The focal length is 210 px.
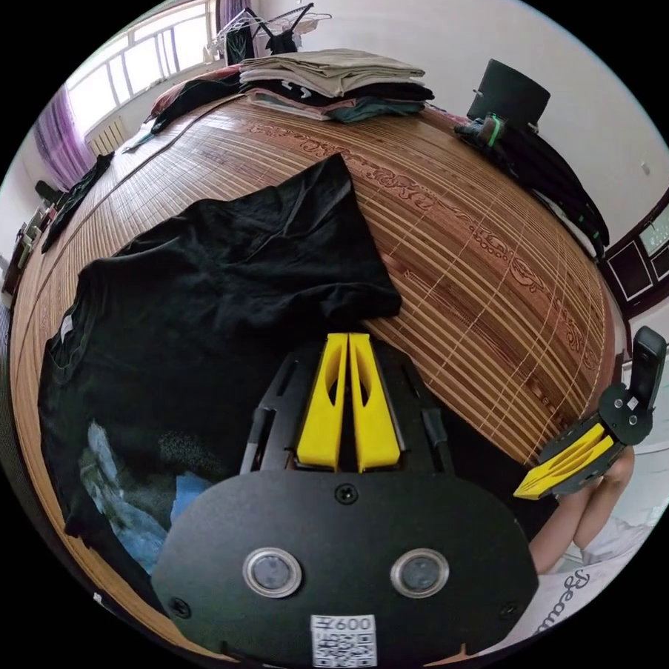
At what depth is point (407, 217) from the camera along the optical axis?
0.848 ft

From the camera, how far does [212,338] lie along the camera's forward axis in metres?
0.220

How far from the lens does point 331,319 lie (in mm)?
219

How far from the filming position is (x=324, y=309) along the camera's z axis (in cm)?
21.7

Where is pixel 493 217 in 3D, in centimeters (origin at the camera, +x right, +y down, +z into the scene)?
(26.5, -20.0, 25.6)

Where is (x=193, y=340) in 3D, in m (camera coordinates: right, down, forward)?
(-0.169, 0.007, 0.219)

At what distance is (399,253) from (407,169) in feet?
0.609

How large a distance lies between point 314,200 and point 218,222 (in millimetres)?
153

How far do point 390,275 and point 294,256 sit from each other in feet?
0.410

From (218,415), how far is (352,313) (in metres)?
0.183

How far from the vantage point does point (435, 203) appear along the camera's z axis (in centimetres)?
25.9

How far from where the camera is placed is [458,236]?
245mm

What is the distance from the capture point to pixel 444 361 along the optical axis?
22.3 cm

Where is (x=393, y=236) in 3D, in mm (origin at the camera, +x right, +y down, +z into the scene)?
(79, -133, 258)

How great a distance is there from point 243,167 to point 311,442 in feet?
1.603

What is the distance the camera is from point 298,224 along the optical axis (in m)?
0.273

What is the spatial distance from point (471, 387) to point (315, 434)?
0.226 metres

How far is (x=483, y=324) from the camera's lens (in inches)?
8.89
